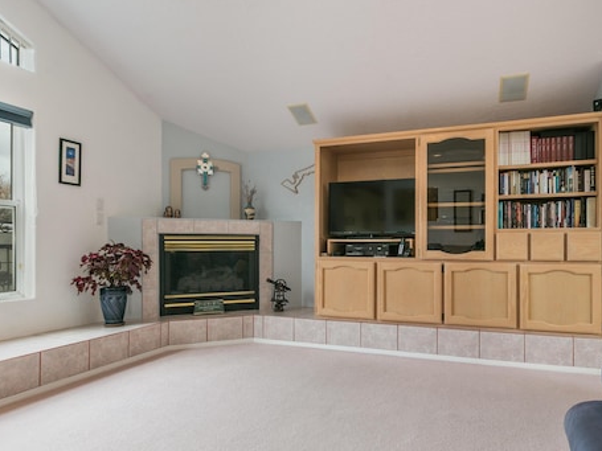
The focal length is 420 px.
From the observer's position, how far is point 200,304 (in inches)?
166

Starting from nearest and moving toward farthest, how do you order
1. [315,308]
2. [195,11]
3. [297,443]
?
[297,443]
[195,11]
[315,308]

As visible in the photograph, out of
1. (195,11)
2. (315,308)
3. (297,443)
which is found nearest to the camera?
(297,443)

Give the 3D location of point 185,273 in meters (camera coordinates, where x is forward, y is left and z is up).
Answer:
(4.26, 1.12, -0.48)

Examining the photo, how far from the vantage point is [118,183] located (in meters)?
4.18

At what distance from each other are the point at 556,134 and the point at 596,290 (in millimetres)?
1275

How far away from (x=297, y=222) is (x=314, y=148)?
85cm

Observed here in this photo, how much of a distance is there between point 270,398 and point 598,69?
10.9 ft

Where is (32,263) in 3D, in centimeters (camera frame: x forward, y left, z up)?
(343, 204, -30)

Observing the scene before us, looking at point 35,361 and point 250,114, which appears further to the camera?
point 250,114

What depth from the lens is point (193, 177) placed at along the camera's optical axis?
15.9ft

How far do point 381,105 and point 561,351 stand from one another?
255 cm

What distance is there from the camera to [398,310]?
3.64 metres

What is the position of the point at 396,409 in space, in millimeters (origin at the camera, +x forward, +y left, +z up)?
(2295, -546, -1051)

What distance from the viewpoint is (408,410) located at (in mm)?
2265

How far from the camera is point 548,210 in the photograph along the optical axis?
10.5 feet

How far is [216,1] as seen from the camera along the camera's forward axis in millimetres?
3044

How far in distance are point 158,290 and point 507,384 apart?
313cm

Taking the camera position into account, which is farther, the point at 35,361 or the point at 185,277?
the point at 185,277

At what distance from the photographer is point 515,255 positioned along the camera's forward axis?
3243 mm

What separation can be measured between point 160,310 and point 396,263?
227 centimetres

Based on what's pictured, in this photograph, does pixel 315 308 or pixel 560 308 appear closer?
pixel 560 308

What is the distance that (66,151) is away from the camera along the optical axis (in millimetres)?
3688
